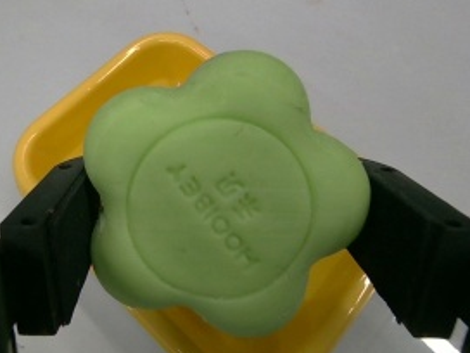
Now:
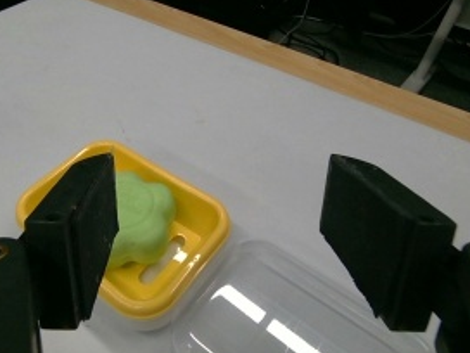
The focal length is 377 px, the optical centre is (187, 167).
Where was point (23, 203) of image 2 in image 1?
[26, 151]
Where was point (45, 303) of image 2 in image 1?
on the gripper
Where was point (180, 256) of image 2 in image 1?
hidden
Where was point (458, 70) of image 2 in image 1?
out of view
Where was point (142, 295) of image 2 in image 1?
hidden
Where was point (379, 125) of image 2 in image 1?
out of view
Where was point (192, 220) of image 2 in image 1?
hidden
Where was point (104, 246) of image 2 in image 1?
on the gripper
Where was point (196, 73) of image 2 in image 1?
out of view
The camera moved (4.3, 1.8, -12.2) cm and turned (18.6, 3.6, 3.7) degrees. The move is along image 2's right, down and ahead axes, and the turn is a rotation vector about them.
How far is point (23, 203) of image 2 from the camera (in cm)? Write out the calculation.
In image 1: (26, 151)
Lens distortion: small
Corrected for the turn = (26, 151) rotated by (-18.6, -3.6, -3.7) degrees = (-8, 290)
Disparity in y = 290 − 203 = 87 px
Pixels from centre = 290 − 167 = 123 px
Depth = (focal length × move down − pixels from centre × move ahead) ÷ disparity = (377 × 1.8 − 123 × (-12.2)) ÷ 87 = (678.6 − (-1500.6)) ÷ 87 = 2179.2 ÷ 87 = 25.0 cm
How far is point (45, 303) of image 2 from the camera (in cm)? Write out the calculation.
In image 1: it moves with the camera, so can't triangulate
Depth ≈ 7.2 cm
